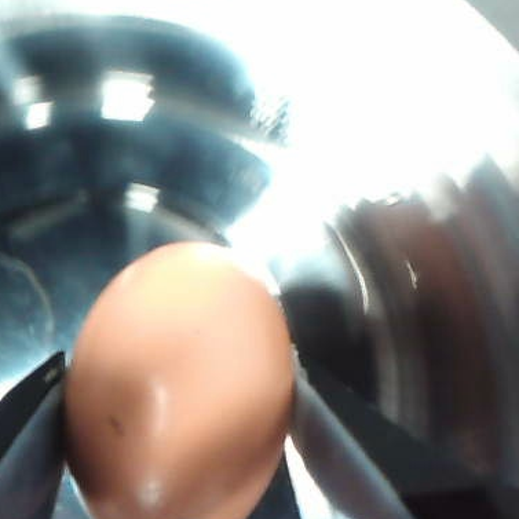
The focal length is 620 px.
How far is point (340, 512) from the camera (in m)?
0.10
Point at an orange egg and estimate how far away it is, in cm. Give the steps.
Location: (181, 379)
Opposite edges: (65, 403), (292, 390)
Apparent size = sqrt((292 - 65)**2 + (403 - 390)**2) = 227 px
True size ~ 4.0 cm
Distance = focal length * true size / apparent size = 620 * 4.0 / 227 = 10.9 cm
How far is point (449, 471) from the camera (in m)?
0.09
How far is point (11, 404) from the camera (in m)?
0.10
